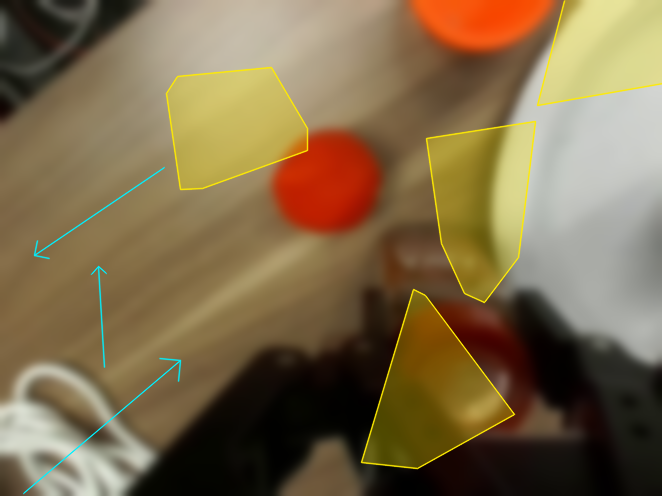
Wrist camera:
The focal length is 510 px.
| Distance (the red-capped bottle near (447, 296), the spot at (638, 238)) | 135 mm |
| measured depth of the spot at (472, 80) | 220 mm |
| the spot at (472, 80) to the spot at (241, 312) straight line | 160 mm |
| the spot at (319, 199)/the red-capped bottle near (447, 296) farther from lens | the spot at (319, 199) |
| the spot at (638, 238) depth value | 233 mm |
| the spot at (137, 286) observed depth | 267 mm |
